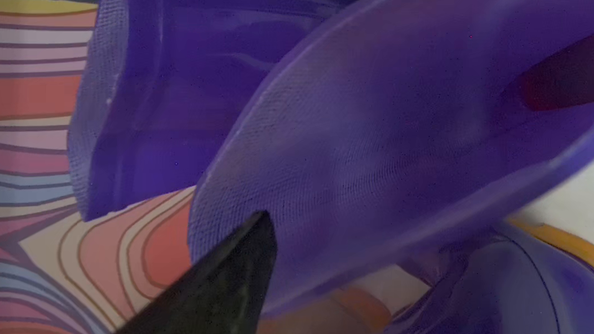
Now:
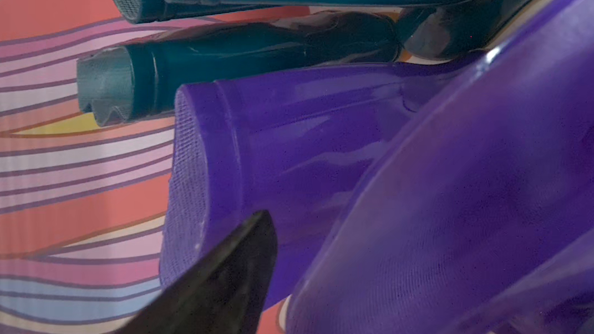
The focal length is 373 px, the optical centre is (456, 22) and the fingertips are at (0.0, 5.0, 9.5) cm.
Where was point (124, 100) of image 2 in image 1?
out of view
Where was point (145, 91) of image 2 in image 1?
out of view
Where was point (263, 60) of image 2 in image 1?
out of view
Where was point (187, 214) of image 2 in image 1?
[104, 78]
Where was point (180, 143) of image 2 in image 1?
[105, 11]
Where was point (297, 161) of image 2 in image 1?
[221, 47]
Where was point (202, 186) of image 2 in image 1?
[122, 42]
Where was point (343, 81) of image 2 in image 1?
out of view
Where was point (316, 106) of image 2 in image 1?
[253, 2]
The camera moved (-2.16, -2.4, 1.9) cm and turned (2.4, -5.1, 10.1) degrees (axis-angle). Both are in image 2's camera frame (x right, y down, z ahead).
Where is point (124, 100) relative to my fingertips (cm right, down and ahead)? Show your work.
In image 1: out of view, so can't triangulate
Depth ≈ 23.2 cm
Right of the camera ≈ -20.7 cm
Down from the camera ≈ 4.6 cm
From the fingertips = (right, down, depth) − fingertips = (-20.7, 4.6, 23.2) − (0.0, 5.0, 9.5) = (-20.7, -0.4, 13.7) cm
Between the fingers? no
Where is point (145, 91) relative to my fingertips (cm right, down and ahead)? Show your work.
In image 1: out of view, so can't triangulate
Depth ≈ 23.0 cm
Right of the camera ≈ -19.3 cm
Down from the camera ≈ 4.0 cm
From the fingertips = (right, down, depth) − fingertips = (-19.3, 4.0, 23.0) − (0.0, 5.0, 9.5) = (-19.3, -1.0, 13.5) cm
Between the fingers? no
